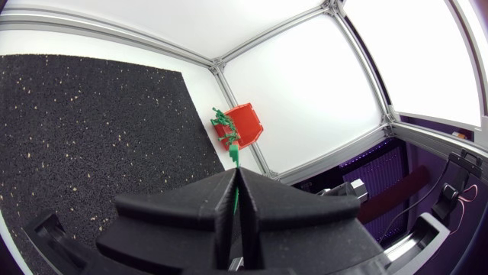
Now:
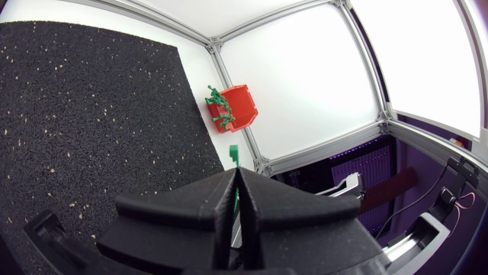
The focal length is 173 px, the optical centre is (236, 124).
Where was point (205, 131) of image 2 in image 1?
[213, 151]
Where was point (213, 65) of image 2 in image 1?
[217, 86]
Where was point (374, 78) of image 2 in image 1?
[374, 82]
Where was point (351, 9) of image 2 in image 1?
[345, 17]
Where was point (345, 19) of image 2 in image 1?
[340, 27]
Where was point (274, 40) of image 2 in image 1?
[273, 57]
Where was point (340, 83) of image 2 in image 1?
[341, 92]
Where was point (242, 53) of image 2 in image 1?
[244, 71]
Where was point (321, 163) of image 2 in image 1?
[332, 172]
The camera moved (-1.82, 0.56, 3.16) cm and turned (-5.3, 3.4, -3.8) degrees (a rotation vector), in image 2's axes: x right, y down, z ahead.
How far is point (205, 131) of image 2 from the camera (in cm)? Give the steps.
Same point in image 1: (213, 151)
Lens distortion: small
Corrected for the turn = (213, 151) rotated by (5.3, -3.4, 3.8) degrees = (202, 133)
Parallax in x = 202 - 205 = -3 px, too small to triangulate
Depth: about 52.2 cm
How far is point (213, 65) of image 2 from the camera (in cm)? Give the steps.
Same point in image 1: (217, 86)
Lens distortion: small
Corrected for the turn = (217, 86) rotated by (5.3, -3.4, 3.8) degrees = (209, 67)
Parallax in x = 209 - 213 = -4 px, too small to triangulate
Depth: about 83.6 cm
